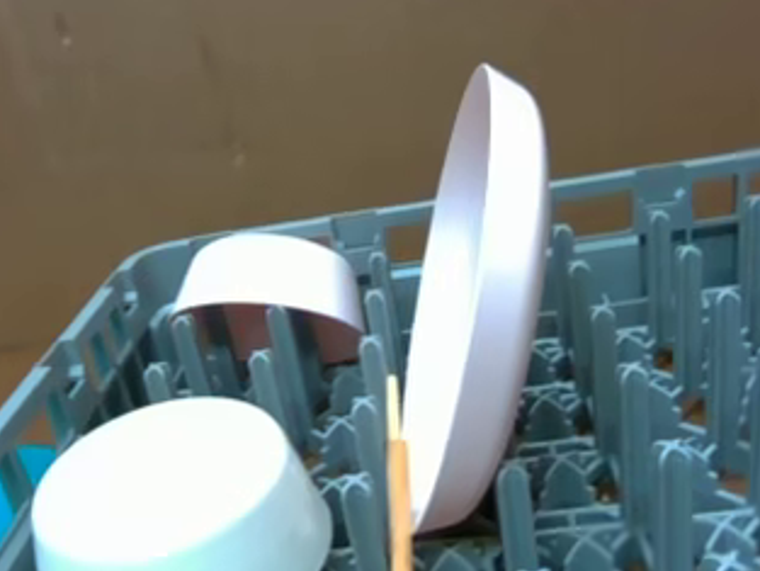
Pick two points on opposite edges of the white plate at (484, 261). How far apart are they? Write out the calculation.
True size ≈ 15.2 cm
Edges: (438, 526), (516, 83)
Size in pixels = √((516 − 438)² + (526 − 83)²) = 450 px
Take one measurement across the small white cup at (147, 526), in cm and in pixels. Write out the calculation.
True size ≈ 10.8 cm
Edges: (35, 533), (328, 517)
Size in pixels = √((328 − 35)² + (533 − 517)²) = 293 px
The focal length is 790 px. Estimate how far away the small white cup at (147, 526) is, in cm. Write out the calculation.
Depth = focal length × true size ÷ size in pixels = 790 × 10.8 ÷ 293 = 29.1 cm
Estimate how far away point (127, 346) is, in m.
0.47
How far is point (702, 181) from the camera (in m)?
0.48
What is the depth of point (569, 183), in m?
0.49
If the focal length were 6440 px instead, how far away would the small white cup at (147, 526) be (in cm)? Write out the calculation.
Depth = focal length × true size ÷ size in pixels = 6440 × 10.8 ÷ 293 = 237.4 cm
